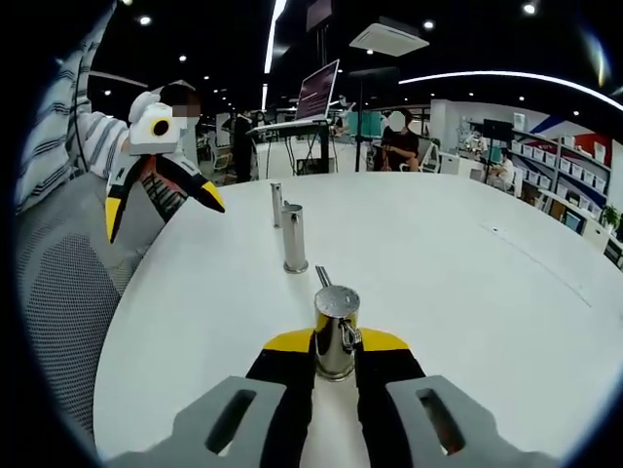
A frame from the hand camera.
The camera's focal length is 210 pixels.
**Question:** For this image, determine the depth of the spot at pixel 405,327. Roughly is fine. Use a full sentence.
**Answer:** The depth of the spot at pixel 405,327 is 0.14 meters.

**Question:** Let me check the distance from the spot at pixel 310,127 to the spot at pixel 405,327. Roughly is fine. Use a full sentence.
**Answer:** Going straight from the spot at pixel 310,127 to the spot at pixel 405,327 covers 0.67 meters.

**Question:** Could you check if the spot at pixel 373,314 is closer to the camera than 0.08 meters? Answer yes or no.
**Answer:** No

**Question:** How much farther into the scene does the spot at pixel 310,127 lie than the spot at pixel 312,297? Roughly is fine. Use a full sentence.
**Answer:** From the viewpoint, the spot at pixel 310,127 is farther than the spot at pixel 312,297 by approximately 0.46 meters.

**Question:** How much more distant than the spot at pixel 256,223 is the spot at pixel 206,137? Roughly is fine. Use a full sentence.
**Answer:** The front-to-back separation from the spot at pixel 256,223 back to the spot at pixel 206,137 is 3.92 meters.

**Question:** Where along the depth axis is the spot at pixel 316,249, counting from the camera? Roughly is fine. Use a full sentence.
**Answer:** The spot at pixel 316,249 appears at a camera distance of 0.24 meters.

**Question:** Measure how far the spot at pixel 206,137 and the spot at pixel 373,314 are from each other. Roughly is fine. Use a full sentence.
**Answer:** The spot at pixel 373,314 lies at a distance from the spot at pixel 206,137 of about 5.77 meters.

